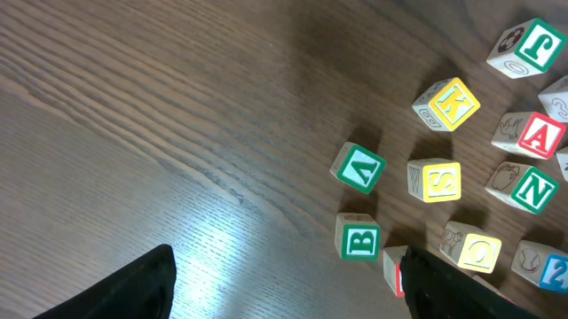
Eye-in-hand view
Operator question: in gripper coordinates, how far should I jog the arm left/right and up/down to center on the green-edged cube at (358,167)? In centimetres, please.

right: 5.6 centimetres, down: 3.1 centimetres

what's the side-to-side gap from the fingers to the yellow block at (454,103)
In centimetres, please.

right: 12.9 centimetres

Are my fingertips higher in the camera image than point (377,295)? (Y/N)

Y

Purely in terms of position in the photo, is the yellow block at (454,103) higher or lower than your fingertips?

higher

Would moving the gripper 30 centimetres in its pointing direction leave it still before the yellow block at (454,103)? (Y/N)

N

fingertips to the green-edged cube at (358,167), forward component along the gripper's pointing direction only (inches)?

about 5.0 inches

